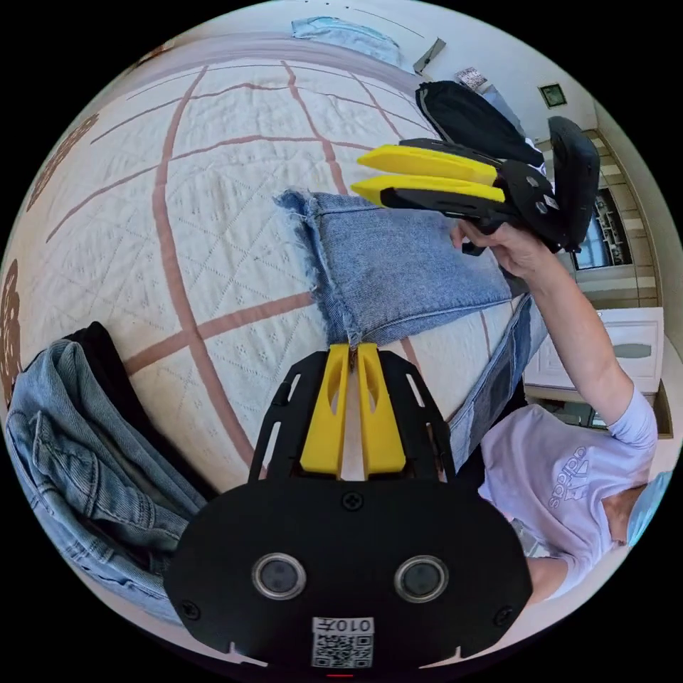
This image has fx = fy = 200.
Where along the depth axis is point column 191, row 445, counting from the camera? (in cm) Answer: About 11.9 cm
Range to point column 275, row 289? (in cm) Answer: About 15.5 cm
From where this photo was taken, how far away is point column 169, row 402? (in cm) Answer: About 11.4 cm
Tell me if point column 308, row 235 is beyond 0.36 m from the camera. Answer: No
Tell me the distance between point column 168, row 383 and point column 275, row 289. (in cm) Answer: About 11.5 cm
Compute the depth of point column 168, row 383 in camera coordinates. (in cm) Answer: About 11.4 cm
